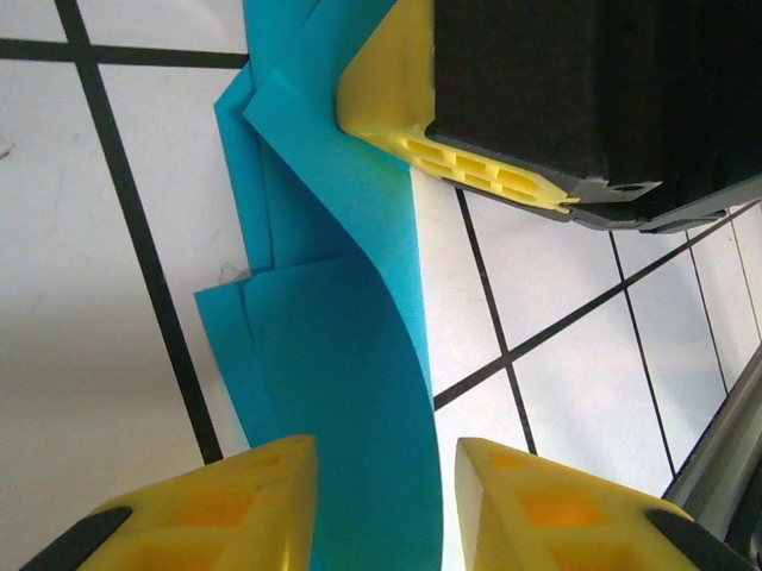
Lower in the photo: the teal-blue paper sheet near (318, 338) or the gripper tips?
In the photo, the gripper tips appear lower than the teal-blue paper sheet near (318, 338).

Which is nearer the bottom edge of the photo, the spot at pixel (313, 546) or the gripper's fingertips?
The spot at pixel (313, 546) is nearer the bottom of the photo than the gripper's fingertips.

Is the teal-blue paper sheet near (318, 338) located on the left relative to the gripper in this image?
Yes

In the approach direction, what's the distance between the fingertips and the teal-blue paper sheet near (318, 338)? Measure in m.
Still 0.027 m.

